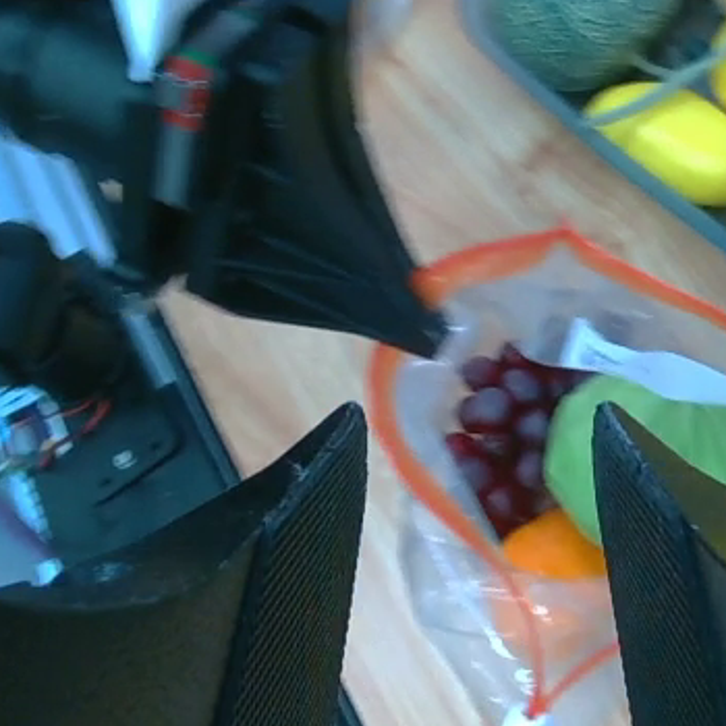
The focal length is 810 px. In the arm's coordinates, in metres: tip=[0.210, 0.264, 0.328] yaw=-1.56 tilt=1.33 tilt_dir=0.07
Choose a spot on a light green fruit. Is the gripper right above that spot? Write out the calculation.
Light green fruit: at (724, 442)
Where the gripper would land: (629, 608)
Offset right in the picture: about 0.051 m
Offset up in the picture: about 0.039 m
Picture right, in the arm's axes = (cos(yaw), sin(yaw)) = (cos(-1.56), sin(-1.56)) = (0.011, -1.000)
Picture up, in the arm's axes = (-sin(yaw), cos(yaw)) = (1.000, 0.011)
Move = offset right * picture right + offset up * picture up = 0.051 * (0.011, -1.000) + 0.039 * (1.000, 0.011) = (0.040, -0.051) m
Goal = tip + move = (0.210, 0.264) + (0.040, -0.051) = (0.250, 0.213) m
Length of the move = sqrt(0.040^2 + (-0.051)^2) = 0.065 m
Lined up (within 0.02 m)? 0.065 >= 0.02, so no
